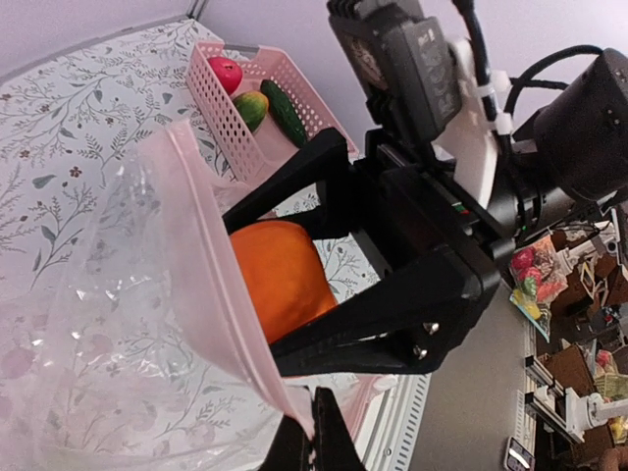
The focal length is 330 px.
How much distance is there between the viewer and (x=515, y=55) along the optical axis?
531 mm

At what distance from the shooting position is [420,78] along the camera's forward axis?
0.084m

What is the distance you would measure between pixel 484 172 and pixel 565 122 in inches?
2.16

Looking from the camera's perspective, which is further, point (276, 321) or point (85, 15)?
point (85, 15)

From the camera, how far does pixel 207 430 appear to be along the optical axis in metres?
0.296

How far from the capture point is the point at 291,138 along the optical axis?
0.605m

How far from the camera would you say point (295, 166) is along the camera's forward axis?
0.163m

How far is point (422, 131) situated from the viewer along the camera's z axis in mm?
98

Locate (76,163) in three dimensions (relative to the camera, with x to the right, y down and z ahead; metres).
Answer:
(-0.305, -0.088, 0.355)

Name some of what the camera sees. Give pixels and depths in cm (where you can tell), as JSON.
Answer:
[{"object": "orange", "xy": [280, 280], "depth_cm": 12.5}, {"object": "dark green cucumber", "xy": [286, 110], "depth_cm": 59.8}, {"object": "pale pink zipper", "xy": [224, 272]}, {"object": "basket", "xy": [231, 129], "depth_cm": 46.9}, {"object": "green-orange mango", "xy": [252, 109], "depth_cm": 52.0}, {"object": "red apple", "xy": [224, 72], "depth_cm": 50.6}]

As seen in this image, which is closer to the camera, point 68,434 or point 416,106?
point 416,106

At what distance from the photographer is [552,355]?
3.868ft

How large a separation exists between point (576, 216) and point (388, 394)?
1.233ft

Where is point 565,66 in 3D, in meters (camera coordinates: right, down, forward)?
(0.487, -0.316, 0.458)

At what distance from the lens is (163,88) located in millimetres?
503

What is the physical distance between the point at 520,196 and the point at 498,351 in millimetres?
691

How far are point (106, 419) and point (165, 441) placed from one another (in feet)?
0.204

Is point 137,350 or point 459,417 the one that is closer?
point 137,350
